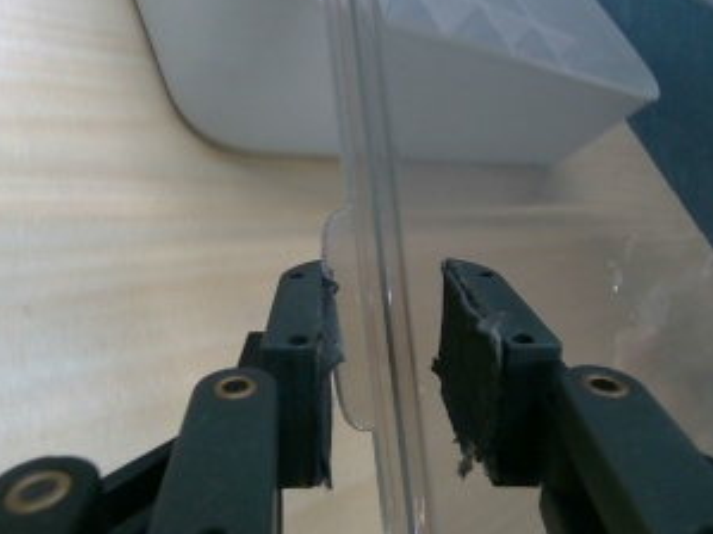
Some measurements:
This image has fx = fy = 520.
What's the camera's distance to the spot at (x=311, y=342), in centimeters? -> It's about 7.7 centimeters away.
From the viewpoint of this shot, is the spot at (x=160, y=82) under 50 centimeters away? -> Yes.
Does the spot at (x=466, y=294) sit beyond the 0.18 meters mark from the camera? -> No.
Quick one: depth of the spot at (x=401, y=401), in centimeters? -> Close to 9.4 centimeters.
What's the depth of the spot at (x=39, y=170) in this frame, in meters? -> Its depth is about 0.159 meters.
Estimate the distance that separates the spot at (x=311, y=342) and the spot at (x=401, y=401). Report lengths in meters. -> Estimated: 0.026 meters.
